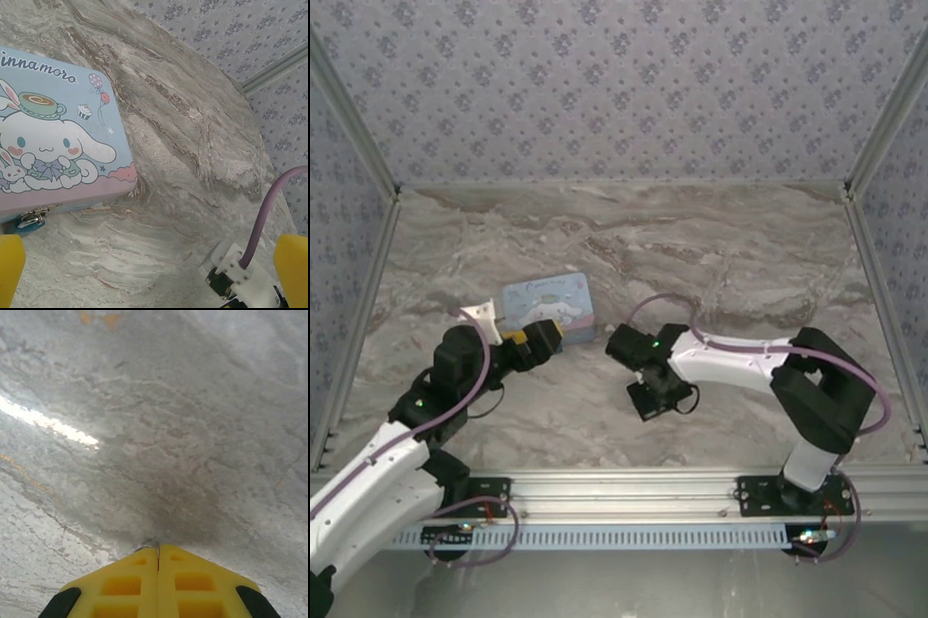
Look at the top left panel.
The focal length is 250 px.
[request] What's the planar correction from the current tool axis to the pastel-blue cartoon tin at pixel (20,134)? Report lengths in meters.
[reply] It needs 0.090 meters to the left and 0.008 meters up.
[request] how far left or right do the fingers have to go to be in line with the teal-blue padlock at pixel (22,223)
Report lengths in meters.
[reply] Close to 0.097 meters to the left.
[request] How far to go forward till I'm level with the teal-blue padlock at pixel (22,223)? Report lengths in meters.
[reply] 0.081 meters in the pointing direction.
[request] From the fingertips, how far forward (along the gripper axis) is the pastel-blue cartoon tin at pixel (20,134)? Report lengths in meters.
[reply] 0.095 meters along the approach axis.
